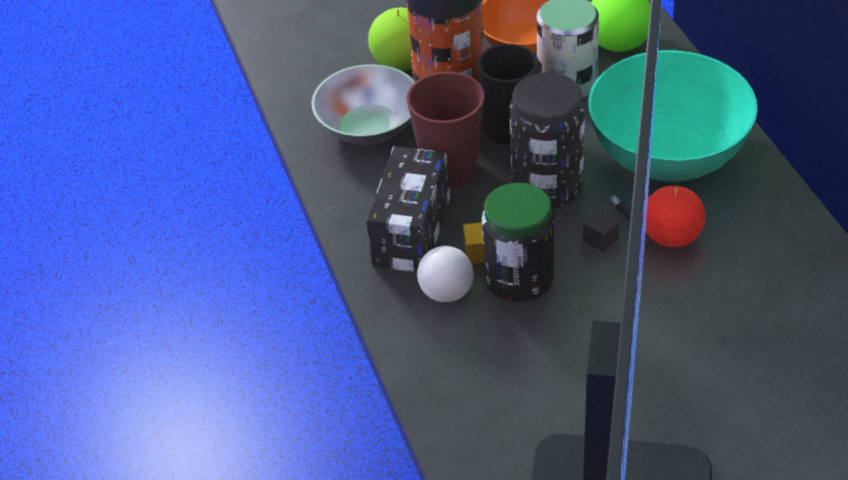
### Estimate the camera's range to the jar at (548, 135).
That's 1.6 m.

### Please determine whether pixel (240, 257) is closer to the camera than the bowl at (683, 113). Reply YES or NO.
NO

### Given 0.9 m, is the ball at (445, 274) nearer the camera than that? Reply YES or NO.
NO

### Depth comparison between pixel (608, 38) and pixel (374, 444): which is farther?
Pixel (374, 444), I'd say.

### The jar at (548, 135) and pixel (240, 257): distance?
It comes to 1.1 m.

### Report the depth value at pixel (66, 418).
I'd say 2.4 m.

### how far pixel (66, 418) from the bowl at (683, 113)
Approximately 1.2 m.

### Pixel (222, 215) vs pixel (681, 459): is the first one farther from the camera? Reply YES or NO.
YES

